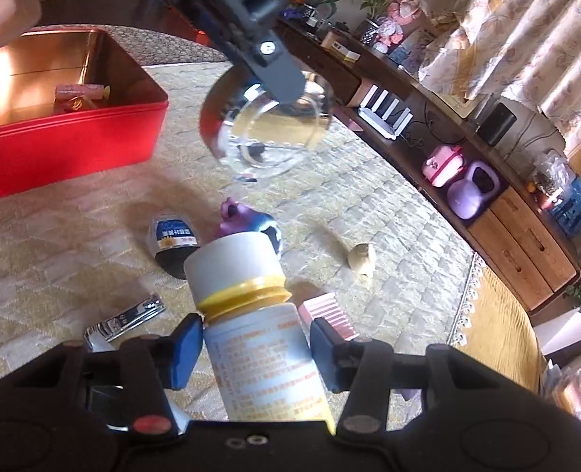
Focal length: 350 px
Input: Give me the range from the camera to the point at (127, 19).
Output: I'd say 1.77 m.
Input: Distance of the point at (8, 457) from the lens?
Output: Looks like 0.03 m.
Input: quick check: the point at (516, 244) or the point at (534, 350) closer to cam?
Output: The point at (534, 350) is in front.
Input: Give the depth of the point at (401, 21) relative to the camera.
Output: Close to 1.63 m.
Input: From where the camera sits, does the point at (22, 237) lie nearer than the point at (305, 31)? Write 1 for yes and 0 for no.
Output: 1
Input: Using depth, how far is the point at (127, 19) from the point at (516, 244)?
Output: I'd say 2.49 m.
